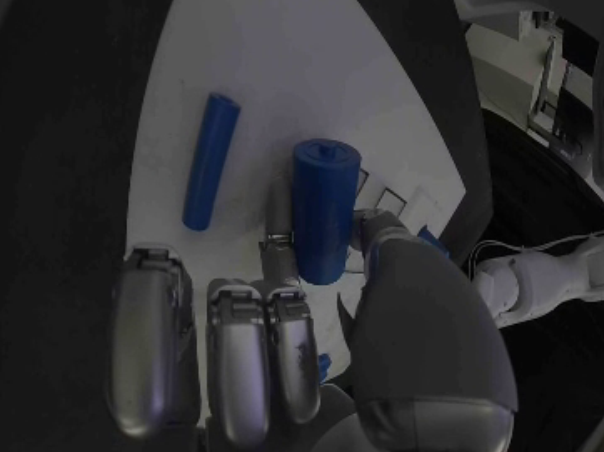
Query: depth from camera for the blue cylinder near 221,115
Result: 80 mm
